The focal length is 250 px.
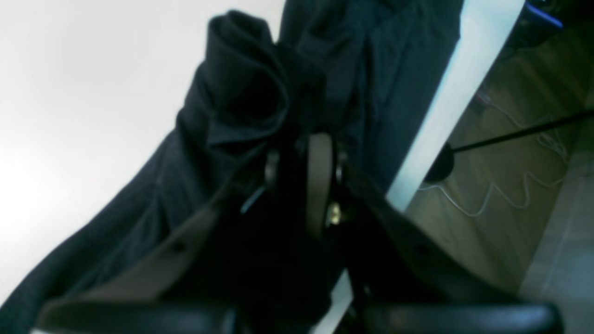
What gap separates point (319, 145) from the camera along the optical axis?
0.336ft

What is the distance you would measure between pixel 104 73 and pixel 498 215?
57.80 inches

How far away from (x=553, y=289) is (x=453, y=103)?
4.549 feet

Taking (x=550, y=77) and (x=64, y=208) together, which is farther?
(x=550, y=77)

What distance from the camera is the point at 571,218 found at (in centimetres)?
118.0

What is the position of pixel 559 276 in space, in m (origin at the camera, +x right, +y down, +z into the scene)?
(1.128, 0.468, 1.081)

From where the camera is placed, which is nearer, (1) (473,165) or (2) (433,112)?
(2) (433,112)

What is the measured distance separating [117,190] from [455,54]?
12.01 inches

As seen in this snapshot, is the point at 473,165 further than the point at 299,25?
Yes

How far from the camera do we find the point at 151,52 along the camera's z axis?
17.4cm

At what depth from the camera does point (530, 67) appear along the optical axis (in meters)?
1.382

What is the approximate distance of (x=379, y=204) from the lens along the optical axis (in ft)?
0.262

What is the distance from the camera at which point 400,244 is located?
64 mm

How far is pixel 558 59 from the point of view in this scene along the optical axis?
4.762 ft

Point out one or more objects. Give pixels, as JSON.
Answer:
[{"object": "T-shirt", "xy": [241, 92]}]

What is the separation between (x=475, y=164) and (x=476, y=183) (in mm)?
86

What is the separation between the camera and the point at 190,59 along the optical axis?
0.181m

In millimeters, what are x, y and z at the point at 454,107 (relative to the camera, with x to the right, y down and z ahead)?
(142, -58, 235)
